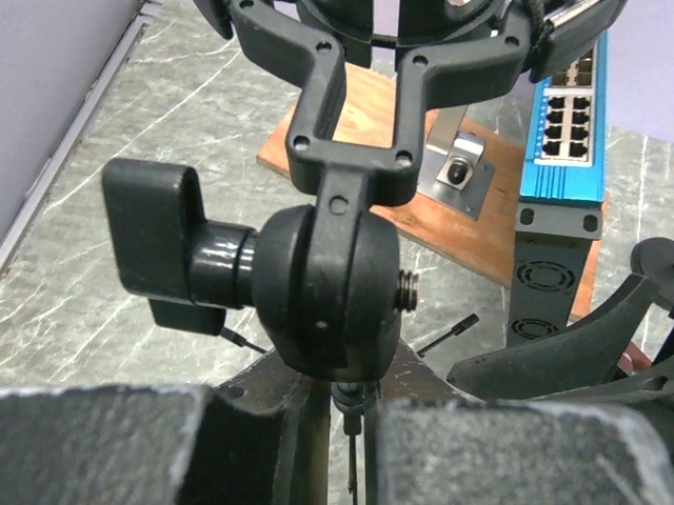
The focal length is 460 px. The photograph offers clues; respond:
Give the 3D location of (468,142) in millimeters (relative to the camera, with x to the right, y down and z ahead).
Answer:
(154, -129, 521)

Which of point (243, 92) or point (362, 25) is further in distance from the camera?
point (243, 92)

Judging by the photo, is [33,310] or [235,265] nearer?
[235,265]

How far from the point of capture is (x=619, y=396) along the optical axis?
0.510 feet

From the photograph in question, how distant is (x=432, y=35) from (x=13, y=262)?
47.3cm

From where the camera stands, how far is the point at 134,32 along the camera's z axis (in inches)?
24.74

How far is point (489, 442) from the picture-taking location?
0.104 ft

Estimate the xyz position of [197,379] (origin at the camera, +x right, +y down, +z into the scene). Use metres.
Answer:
(-0.128, 0.117, 0.428)

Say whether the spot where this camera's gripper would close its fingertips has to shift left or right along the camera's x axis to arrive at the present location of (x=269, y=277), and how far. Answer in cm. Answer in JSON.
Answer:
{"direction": "left", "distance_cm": 1.7}

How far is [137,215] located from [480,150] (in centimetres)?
49.3

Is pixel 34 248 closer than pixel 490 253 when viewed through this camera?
Yes

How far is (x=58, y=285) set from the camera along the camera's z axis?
0.448 meters

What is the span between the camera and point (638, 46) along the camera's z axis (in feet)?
1.953

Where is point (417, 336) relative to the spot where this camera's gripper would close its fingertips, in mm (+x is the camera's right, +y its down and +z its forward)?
(81, 72, 335)

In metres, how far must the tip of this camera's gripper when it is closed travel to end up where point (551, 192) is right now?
0.148

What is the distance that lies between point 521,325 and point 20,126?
524 millimetres

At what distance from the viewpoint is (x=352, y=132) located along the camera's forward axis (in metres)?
0.585

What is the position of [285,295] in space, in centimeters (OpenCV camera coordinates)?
(-0.8, 0.7, 7.4)

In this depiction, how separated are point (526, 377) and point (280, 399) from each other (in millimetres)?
199

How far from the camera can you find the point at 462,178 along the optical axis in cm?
53.3

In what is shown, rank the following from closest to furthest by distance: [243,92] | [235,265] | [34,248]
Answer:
[235,265]
[34,248]
[243,92]

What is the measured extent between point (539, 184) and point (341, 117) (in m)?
0.394

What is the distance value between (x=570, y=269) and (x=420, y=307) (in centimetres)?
23.7

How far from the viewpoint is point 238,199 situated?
1.721 feet

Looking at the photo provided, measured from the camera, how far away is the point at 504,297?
524 mm

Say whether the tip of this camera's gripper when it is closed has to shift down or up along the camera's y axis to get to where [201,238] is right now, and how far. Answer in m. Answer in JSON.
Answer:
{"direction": "up", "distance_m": 0.021}

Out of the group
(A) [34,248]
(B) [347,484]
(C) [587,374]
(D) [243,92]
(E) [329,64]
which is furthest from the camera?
(D) [243,92]
